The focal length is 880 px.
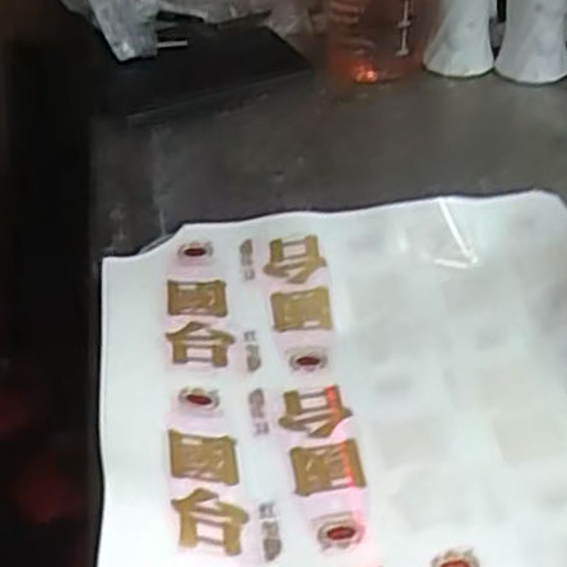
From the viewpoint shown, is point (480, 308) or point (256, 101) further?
point (256, 101)

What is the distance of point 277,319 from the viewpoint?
47.2cm

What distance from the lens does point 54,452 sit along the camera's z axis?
2.256 feet

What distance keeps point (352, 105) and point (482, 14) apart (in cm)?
13.0

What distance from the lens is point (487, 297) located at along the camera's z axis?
0.477 meters

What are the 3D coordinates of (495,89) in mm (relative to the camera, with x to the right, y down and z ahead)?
(170, -156, 688)

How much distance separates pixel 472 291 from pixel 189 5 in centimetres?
42.2

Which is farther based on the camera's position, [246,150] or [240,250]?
[246,150]

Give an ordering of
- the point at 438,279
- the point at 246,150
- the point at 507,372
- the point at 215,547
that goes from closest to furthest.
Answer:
the point at 215,547, the point at 507,372, the point at 438,279, the point at 246,150

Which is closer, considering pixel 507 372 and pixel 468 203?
pixel 507 372

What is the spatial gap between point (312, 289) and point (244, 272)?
0.041 metres

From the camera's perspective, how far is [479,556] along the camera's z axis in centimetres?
36.5

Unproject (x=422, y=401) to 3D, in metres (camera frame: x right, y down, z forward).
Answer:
(0.067, 0.057, 0.427)

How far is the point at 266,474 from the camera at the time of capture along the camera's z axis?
39.9 centimetres

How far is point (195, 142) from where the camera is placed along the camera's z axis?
641 mm

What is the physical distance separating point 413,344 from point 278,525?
0.125 m

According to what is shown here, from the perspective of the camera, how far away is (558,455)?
40.0 cm

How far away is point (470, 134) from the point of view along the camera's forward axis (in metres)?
0.643

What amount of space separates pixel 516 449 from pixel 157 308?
0.633ft

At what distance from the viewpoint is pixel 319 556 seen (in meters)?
0.369

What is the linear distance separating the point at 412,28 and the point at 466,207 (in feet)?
0.731

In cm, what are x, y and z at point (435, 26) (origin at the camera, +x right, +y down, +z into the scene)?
(12.0, -20.5, 68.2)

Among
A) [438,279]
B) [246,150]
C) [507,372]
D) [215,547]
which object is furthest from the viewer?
[246,150]
